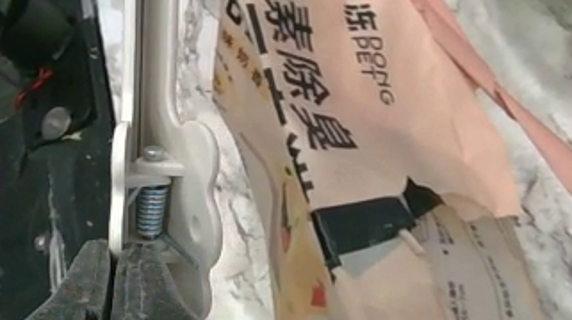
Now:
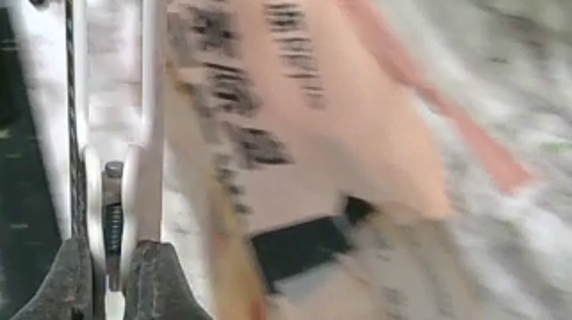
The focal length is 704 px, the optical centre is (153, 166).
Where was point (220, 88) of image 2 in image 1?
[290, 74]
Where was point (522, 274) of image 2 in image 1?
out of view
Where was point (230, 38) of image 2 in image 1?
[303, 30]
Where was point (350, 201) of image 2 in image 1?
[415, 188]
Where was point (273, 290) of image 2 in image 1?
[335, 262]
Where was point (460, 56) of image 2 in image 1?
[537, 72]
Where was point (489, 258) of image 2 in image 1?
[558, 273]
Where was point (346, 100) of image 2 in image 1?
[417, 98]
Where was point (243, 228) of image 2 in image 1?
[309, 203]
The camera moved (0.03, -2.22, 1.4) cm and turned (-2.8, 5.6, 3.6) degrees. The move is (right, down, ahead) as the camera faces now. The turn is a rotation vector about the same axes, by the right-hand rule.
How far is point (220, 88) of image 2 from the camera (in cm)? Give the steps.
Match in image 1: (290, 74)
Lens distortion: small
With the camera's turn undone = (290, 74) rotated by (2.8, -5.6, -3.6) degrees = (213, 34)
Shift in y = 34 − 88 = -54 px
Pixels from centre = 34 − 166 = -132 px
Depth = (focal length × move down − pixels from centre × move ahead) / shift = (704 × (-2.22) − (-132) × 1.4) / (-54) = (-1562.88 − (-184.8)) / (-54) = -1378.08 / (-54) = 25.5 cm
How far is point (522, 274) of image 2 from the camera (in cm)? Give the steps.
Match in image 1: out of view, so can't triangulate
Depth by eye ≈ 33.8 cm
